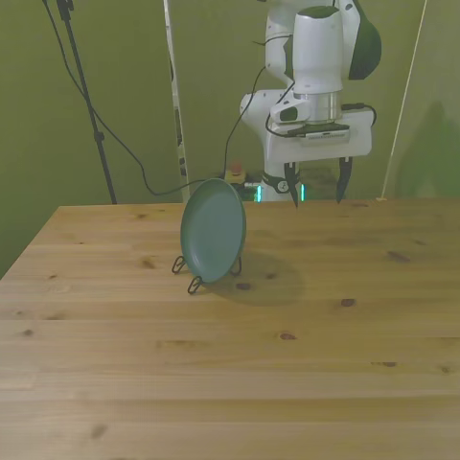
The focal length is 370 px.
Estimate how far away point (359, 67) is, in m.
0.686
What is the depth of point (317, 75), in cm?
61.8
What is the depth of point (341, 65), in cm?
62.2
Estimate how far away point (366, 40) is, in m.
0.663
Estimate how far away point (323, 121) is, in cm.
64.9
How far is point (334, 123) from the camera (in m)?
0.679
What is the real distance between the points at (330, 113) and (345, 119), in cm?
4.5
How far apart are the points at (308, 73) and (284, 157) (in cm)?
15.3
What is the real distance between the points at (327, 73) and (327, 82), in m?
0.015
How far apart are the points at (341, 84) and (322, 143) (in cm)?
10.5
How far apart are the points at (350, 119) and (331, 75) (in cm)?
9.3
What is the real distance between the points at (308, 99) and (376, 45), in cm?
17.0
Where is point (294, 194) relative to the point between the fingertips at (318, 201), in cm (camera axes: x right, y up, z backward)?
-5.3, 1.4, 1.9
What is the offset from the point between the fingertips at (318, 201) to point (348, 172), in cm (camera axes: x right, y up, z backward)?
4.7, 5.5, 4.2
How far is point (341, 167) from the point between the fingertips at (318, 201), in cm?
8.5
